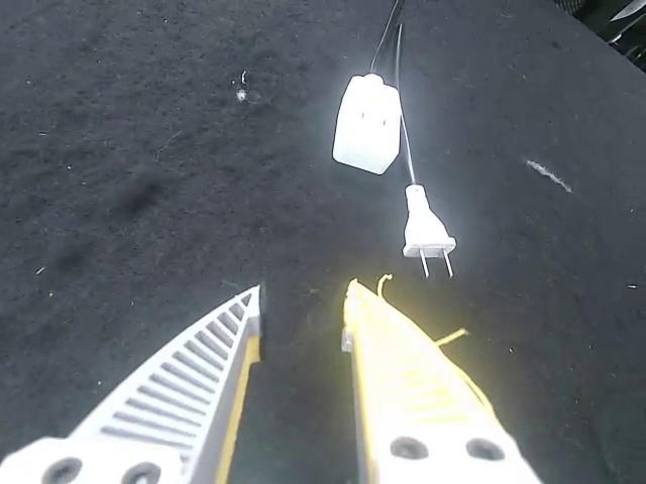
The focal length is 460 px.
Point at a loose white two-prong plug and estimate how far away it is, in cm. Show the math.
Position in the image: (426, 232)
Endpoints: (404, 229), (447, 231)
Apparent span = √((447 − 404)² + (231 − 229)²) = 43 px
True span ≈ 2.1 cm
Distance from the camera = focal length × true span / apparent span = 460 × 2.1 / 43 = 22.5 cm
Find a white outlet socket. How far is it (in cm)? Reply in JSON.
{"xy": [367, 123], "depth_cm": 23.2}
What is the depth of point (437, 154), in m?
0.268
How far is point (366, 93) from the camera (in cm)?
23.8
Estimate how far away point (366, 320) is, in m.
0.121
